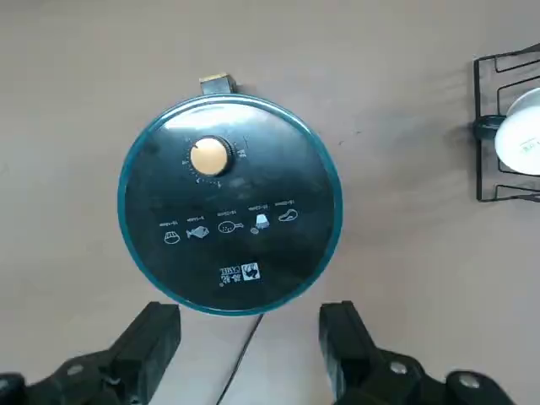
how far away is the green air fryer located at (229, 202) from the camera in this shot
(in centimetres) A rough figure will do. Answer in JSON.
Answer: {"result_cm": 30}
how far away is the small gold knob located at (209, 156) from the camera in this shot
(in centimetres) A rough figure will do. Answer in JSON.
Answer: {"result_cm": 27}
how far away is the surface at (287, 168) from the camera in this shot
(in centimetres) A rough figure will do. Answer in JSON.
Answer: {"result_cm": 29}
